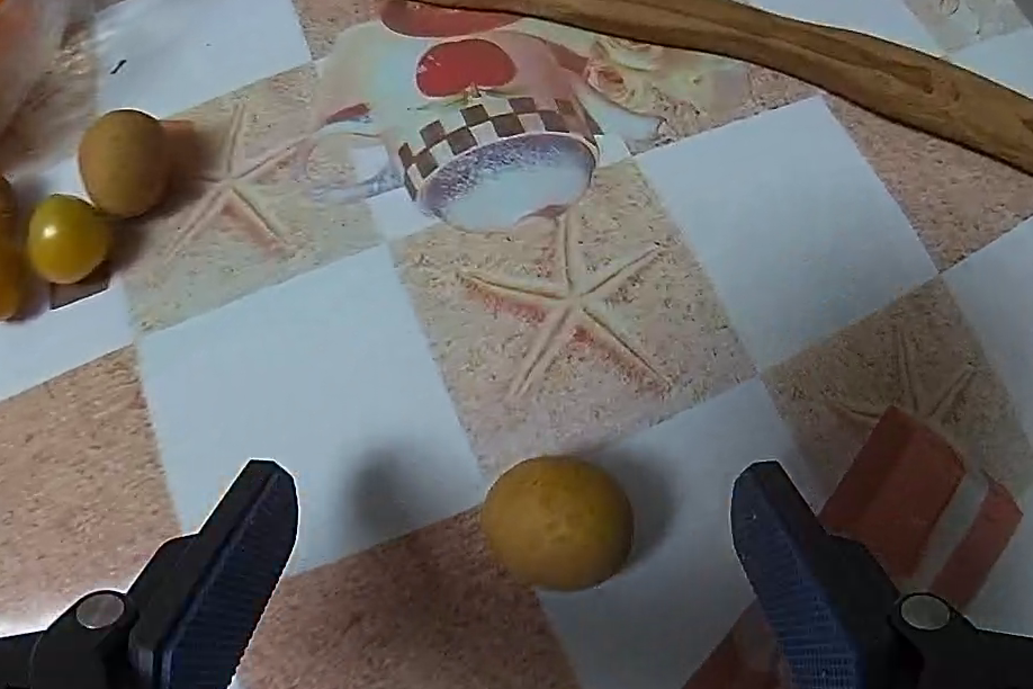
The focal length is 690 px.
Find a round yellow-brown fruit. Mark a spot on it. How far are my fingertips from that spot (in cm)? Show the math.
Where the fingertips would meet: pixel (511, 465), depth ~ 13.1 cm
Round yellow-brown fruit: pixel (558, 522), depth ~ 11.7 cm
Ahead = object depth - fingertip depth = 11.7 - 13.1 = -1.4 cm
Right of the fingertips ~ 0.8 cm
Down from the fingertips ~ 0.7 cm
Distance = sqrt(ahead**2 + right**2 + down**2) = sqrt((-1.4)**2 + 0.8**2 + 0.7**2) = 1.8 cm
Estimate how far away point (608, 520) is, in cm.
11.7
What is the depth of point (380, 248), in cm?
16.0
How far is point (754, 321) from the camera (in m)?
0.16
